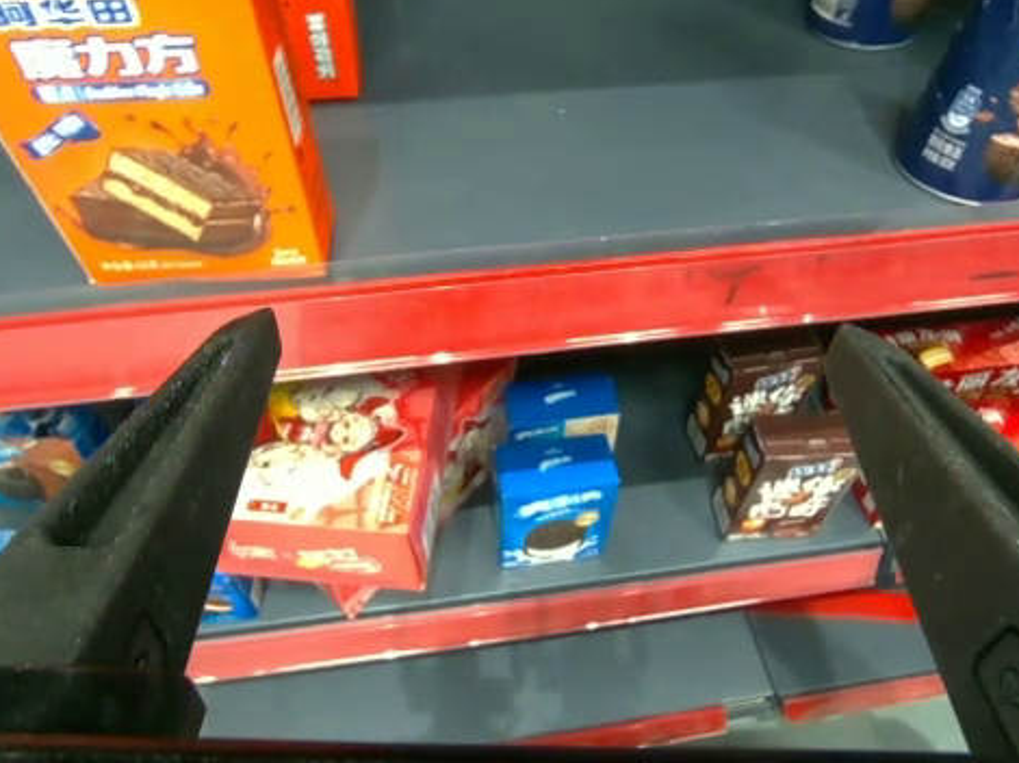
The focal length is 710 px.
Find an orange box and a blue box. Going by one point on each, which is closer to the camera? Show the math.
Orange box: at (122, 76), depth ≈ 23.1 cm
Blue box: at (556, 473), depth ≈ 57.0 cm
Compare the depths: 23.1 < 57.0
Closer to the camera: orange box
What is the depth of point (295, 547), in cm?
45.6
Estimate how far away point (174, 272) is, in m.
0.30
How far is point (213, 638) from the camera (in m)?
0.62
